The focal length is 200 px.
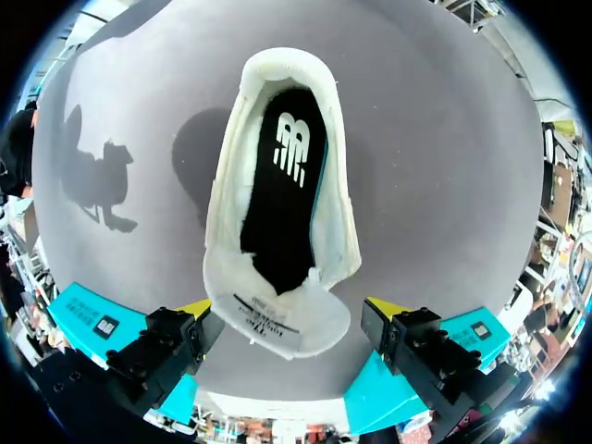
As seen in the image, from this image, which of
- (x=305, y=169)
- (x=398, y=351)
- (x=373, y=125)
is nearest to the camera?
(x=398, y=351)

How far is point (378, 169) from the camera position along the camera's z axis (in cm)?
19.4

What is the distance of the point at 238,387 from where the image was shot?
1.154 feet

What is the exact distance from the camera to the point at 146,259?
8.87 inches

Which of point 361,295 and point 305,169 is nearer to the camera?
point 305,169

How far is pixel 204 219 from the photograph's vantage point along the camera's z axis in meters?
0.209

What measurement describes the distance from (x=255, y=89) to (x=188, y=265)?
0.734 feet

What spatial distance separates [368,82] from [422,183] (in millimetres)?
135

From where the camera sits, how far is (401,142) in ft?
0.602

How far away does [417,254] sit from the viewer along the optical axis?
23.2cm

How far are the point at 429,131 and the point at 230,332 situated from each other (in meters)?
0.406

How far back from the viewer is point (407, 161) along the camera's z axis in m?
0.190

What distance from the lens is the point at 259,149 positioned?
153 millimetres

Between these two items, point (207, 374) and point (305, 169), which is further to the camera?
point (207, 374)

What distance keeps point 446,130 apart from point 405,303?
0.873 feet

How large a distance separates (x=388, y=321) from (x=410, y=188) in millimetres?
183

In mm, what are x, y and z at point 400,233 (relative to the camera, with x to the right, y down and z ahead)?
(134, 9, 220)

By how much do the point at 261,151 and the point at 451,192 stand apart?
251 millimetres

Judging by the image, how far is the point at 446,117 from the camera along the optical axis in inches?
6.64

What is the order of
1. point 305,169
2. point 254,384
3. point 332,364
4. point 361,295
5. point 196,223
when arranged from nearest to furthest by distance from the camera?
point 305,169 < point 196,223 < point 361,295 < point 332,364 < point 254,384

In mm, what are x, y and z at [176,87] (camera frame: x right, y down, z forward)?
(-137, -162, 153)

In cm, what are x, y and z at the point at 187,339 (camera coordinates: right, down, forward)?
(-4.2, 4.4, 5.8)

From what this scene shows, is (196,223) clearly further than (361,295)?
No
